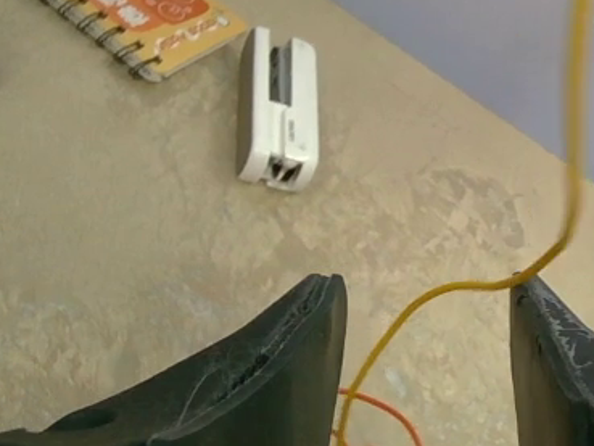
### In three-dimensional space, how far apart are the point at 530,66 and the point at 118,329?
About 34.8 centimetres

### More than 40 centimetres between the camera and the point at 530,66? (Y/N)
Y

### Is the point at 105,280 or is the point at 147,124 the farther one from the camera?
The point at 147,124

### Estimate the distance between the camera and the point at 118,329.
About 31.2 centimetres

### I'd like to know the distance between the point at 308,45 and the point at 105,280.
About 18.5 centimetres

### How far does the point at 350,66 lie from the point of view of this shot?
About 47.1 centimetres

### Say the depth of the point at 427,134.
About 46.1 centimetres

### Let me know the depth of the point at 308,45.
About 42.2 centimetres

